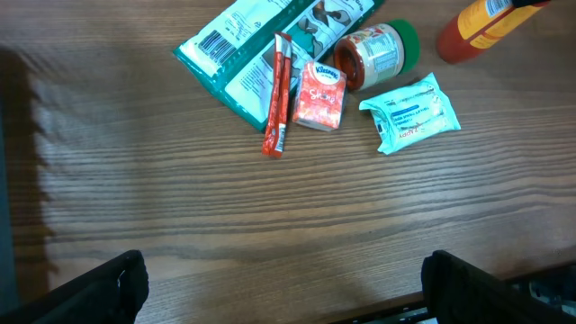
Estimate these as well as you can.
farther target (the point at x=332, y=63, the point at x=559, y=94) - the point at x=559, y=94
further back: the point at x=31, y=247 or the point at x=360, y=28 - the point at x=360, y=28
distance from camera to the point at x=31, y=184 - 0.304 m
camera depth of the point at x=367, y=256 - 0.358 m
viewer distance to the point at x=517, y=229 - 0.403 m
